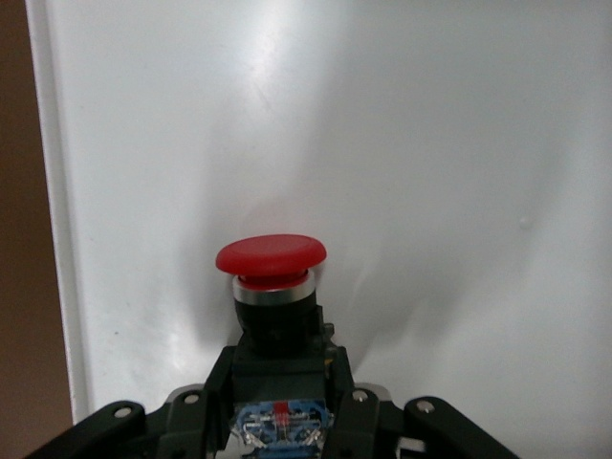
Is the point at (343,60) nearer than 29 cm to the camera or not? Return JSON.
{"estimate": true}
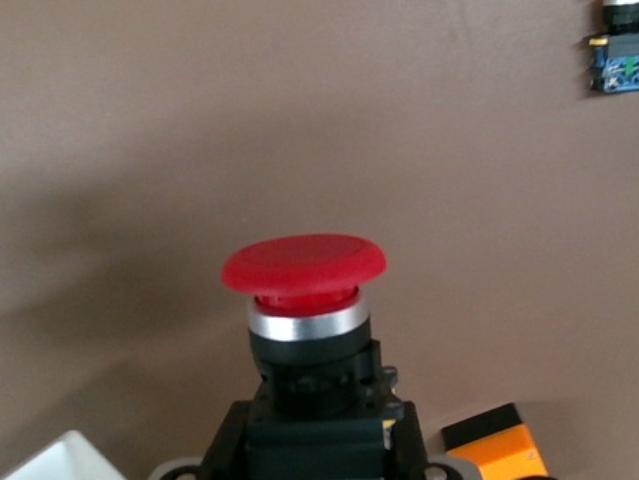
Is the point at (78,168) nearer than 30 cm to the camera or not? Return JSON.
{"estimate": false}
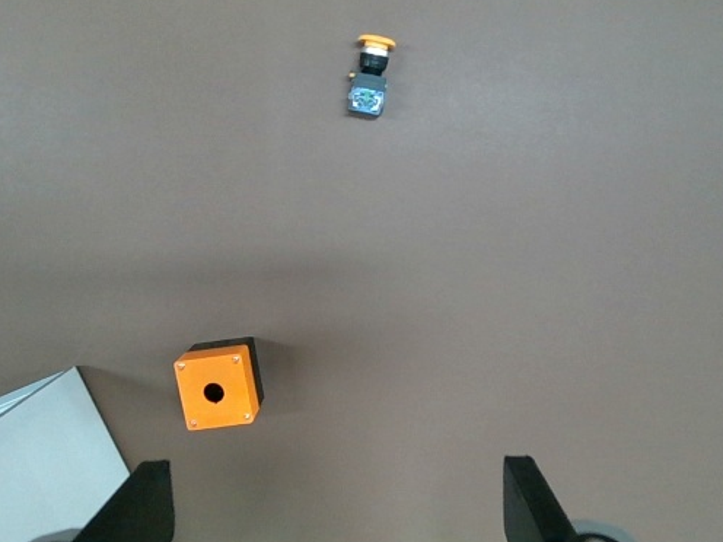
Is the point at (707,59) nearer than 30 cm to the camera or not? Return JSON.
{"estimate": false}
